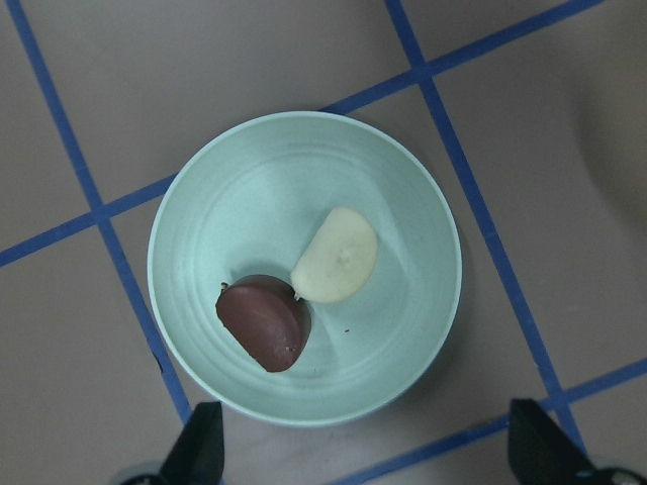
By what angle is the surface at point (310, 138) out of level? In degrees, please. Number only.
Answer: 43
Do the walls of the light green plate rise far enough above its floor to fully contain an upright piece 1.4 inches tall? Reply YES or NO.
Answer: NO
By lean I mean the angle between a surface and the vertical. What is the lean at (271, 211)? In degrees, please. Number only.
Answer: 88
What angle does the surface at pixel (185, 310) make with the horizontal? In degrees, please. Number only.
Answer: 39
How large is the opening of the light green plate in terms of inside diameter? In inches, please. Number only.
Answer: 7.6
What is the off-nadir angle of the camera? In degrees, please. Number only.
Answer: 4
